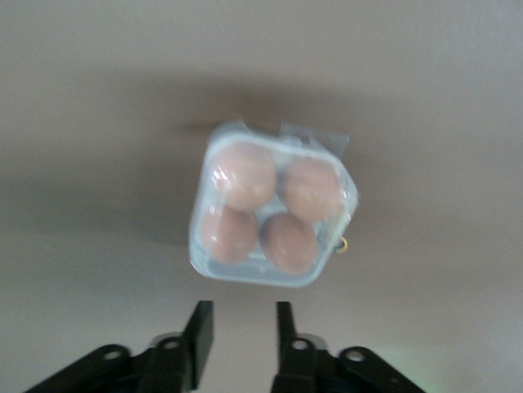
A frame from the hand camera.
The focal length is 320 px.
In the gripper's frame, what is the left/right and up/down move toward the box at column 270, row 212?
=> right 0.015 meters, then up 0.046 meters
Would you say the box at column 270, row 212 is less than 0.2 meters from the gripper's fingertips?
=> yes
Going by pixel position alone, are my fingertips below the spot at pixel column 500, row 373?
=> no
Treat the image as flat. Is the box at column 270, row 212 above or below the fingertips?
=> above
